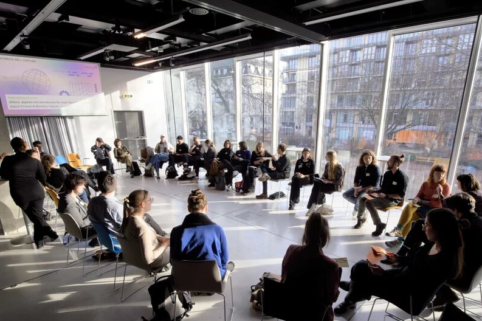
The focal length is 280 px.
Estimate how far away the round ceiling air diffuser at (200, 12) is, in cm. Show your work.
Edges: (188, 10), (209, 12)
Physical span ≈ 33.5 cm
Span in the image = sqrt((209 - 188)^2 + (12 - 10)^2) = 21 px
Distance from the camera = focal length * physical span / span in the image = 280 * 33.5 / 21 = 446.7 cm
